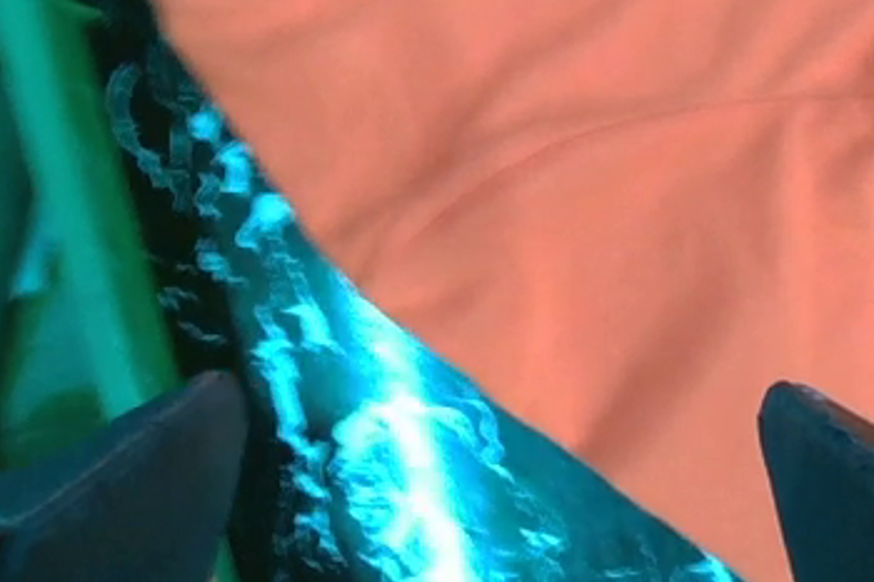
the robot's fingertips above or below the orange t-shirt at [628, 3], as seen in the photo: below
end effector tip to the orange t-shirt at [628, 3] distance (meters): 0.19
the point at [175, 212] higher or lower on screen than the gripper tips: higher
